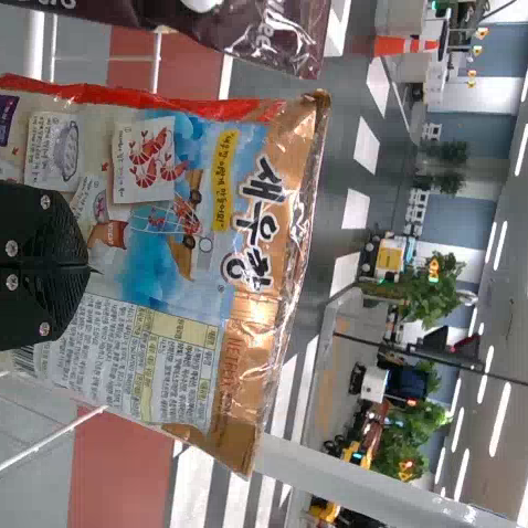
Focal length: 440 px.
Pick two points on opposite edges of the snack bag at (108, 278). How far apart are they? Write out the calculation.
Real span ~ 15.1 cm
Edges: (91, 403), (135, 91)
Apparent span = sqrt((135 - 91)**2 + (403 - 91)**2) = 315 px
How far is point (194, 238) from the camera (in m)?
0.191
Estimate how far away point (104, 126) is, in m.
0.202
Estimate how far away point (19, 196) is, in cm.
13.4
